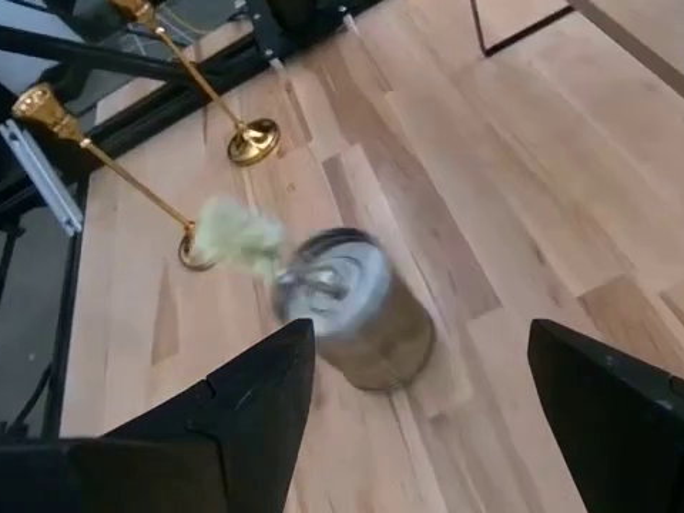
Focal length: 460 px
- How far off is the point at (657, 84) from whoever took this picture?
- 34.6 cm
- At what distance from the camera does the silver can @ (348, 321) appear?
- 25.8 cm
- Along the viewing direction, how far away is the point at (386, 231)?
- 39.2 cm
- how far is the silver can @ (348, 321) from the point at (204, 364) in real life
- 20.1 cm
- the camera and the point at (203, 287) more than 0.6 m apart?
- no
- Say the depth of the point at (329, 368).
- 35.1 cm
